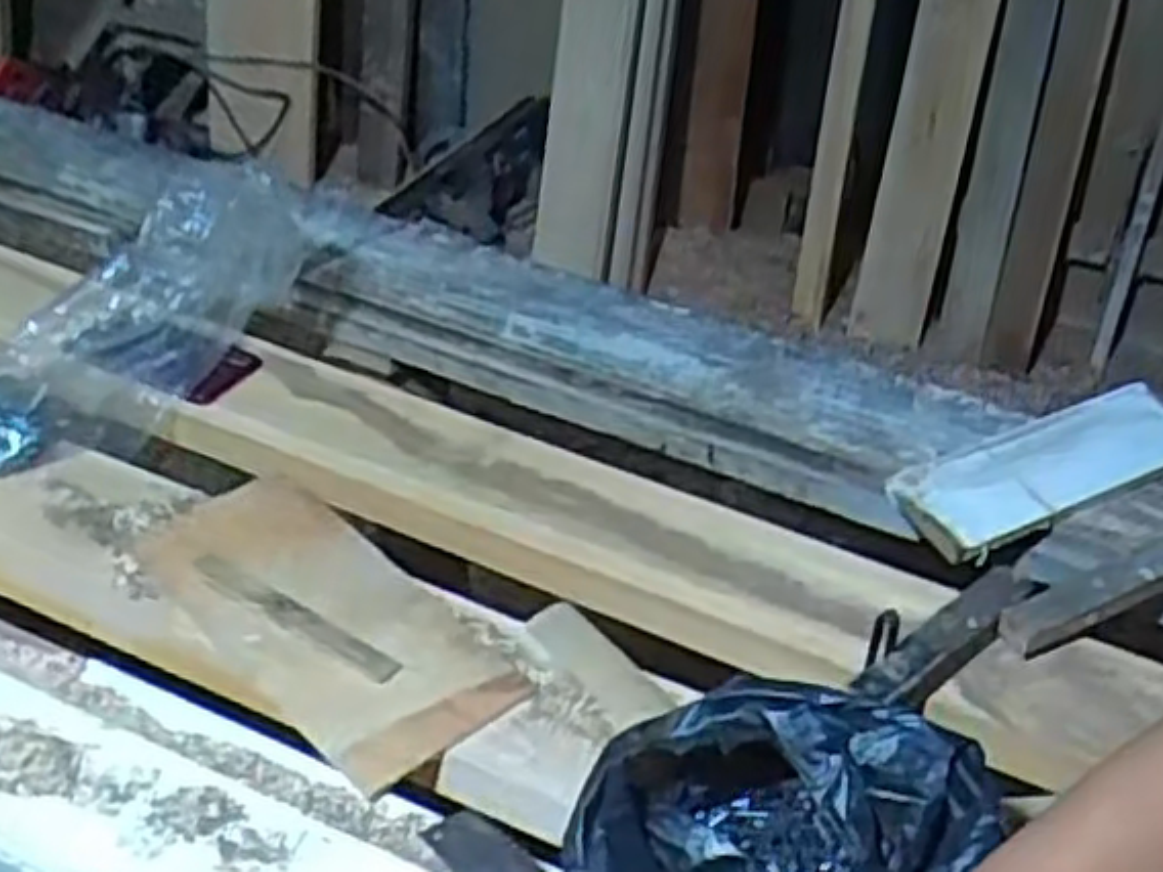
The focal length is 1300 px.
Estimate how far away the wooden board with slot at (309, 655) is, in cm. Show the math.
Opposite edges: (189, 509), (458, 742)
Physical span ≈ 23.7 cm
Span in the image = √((458 - 189)² + (742 - 509)²) = 356 px
Distance from the camera = focal length × physical span / span in the image = 1300 × 23.7 / 356 = 86.5 cm
